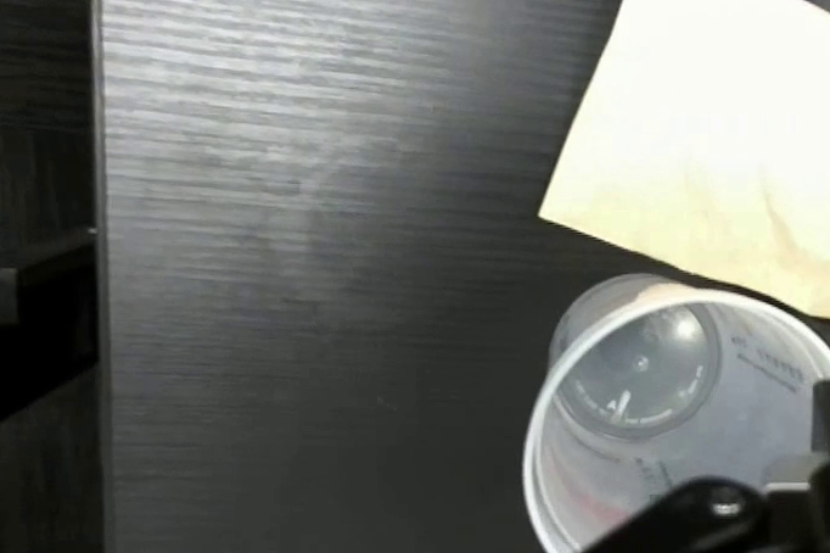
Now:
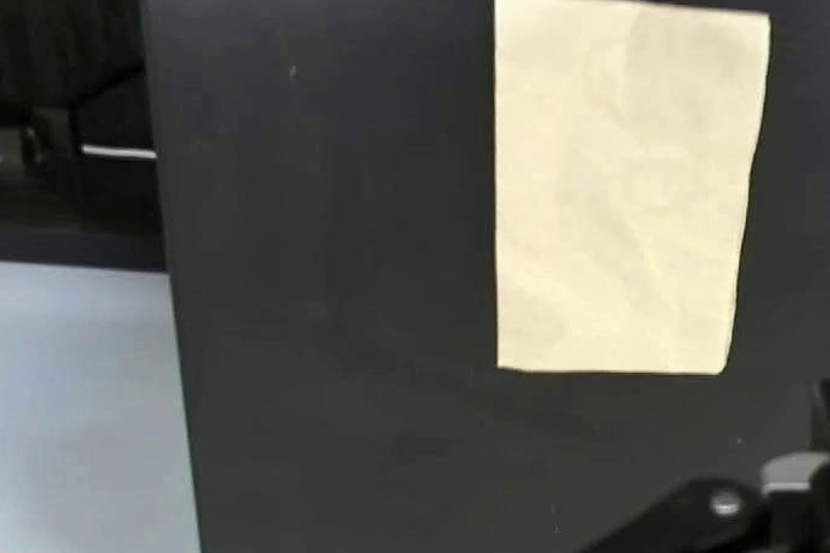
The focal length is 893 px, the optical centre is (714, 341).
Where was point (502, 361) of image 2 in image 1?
out of view
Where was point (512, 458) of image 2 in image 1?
out of view
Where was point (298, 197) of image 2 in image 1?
out of view
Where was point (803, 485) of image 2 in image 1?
on the gripper
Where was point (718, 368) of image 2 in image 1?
out of view
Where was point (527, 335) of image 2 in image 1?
out of view
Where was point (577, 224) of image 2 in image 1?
out of view
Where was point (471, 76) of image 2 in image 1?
out of view
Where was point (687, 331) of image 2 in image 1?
out of view
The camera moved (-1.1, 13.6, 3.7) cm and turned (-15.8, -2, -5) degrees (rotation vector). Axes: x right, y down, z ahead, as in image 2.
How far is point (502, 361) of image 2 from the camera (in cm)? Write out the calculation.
Match in image 1: out of view, so can't triangulate
Depth by eye: about 40.9 cm
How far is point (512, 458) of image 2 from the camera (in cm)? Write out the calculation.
Match in image 1: out of view, so can't triangulate
Depth by eye: about 43.7 cm
